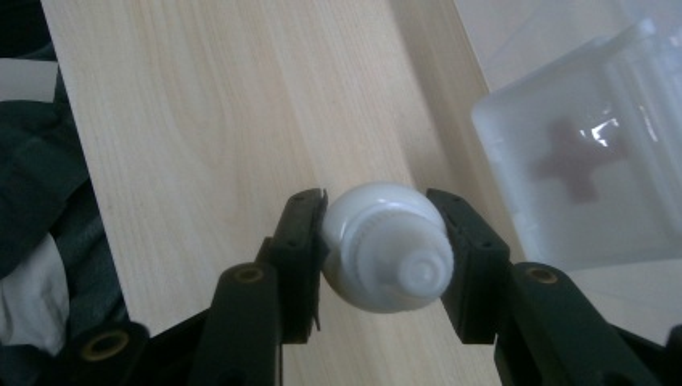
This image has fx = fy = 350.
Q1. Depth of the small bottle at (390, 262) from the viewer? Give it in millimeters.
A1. It's 69 millimeters away.

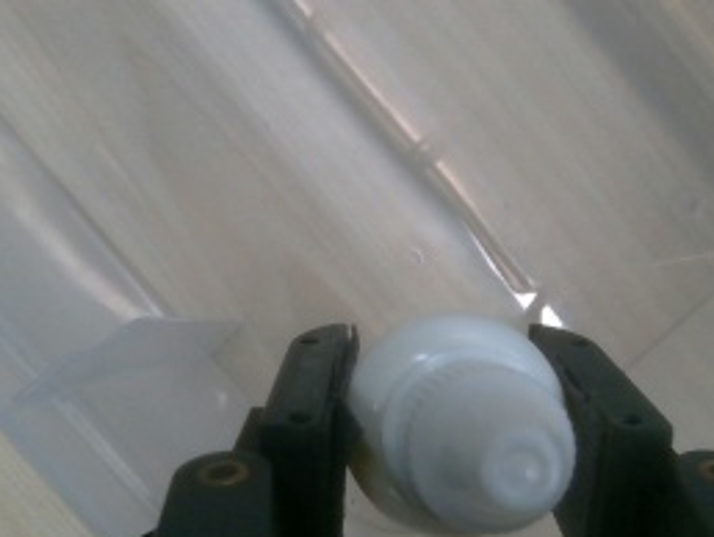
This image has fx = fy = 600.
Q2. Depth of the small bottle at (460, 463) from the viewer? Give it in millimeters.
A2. It's 69 millimeters away.

